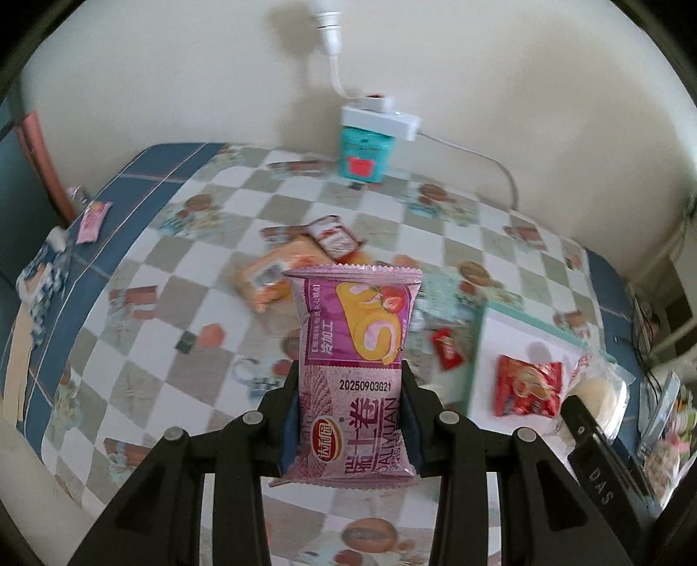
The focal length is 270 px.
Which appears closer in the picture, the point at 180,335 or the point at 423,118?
the point at 180,335

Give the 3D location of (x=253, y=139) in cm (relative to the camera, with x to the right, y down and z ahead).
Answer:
(-19.2, -32.6, 45.4)

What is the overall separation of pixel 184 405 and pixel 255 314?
12.7 cm

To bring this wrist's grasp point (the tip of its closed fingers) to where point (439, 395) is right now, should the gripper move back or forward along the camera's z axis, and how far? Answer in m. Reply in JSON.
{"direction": "forward", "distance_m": 0.120}

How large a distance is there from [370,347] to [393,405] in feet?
0.08

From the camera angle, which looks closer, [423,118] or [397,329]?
[397,329]

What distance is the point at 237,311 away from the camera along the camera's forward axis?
277 mm

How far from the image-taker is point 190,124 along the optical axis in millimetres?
433

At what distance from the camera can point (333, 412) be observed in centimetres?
8.8

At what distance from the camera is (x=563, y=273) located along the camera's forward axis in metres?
0.37

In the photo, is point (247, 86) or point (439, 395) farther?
point (247, 86)

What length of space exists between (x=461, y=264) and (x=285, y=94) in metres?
0.42

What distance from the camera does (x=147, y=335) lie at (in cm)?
24.6

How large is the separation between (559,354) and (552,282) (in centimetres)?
13.4

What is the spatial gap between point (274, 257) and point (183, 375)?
0.16 meters

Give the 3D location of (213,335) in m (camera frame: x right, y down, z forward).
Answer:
(-0.142, 0.039, 0.259)

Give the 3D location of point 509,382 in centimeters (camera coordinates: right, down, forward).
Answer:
(17.9, 9.2, 24.7)

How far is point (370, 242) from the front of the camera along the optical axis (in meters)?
0.35

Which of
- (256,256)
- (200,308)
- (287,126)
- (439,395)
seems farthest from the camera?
(287,126)

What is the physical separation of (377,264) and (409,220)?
0.10 metres

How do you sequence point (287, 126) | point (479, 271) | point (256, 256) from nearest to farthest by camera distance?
point (256, 256) < point (479, 271) < point (287, 126)

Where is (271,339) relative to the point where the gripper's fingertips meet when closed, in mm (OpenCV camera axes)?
(-78, 7, 134)

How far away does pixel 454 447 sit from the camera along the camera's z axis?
0.201ft

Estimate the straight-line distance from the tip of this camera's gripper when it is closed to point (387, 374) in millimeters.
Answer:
41

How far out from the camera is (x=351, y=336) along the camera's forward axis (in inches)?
3.77

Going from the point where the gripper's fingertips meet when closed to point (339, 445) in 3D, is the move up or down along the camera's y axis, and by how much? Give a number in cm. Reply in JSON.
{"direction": "down", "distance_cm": 1.7}

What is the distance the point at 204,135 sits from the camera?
45.4cm
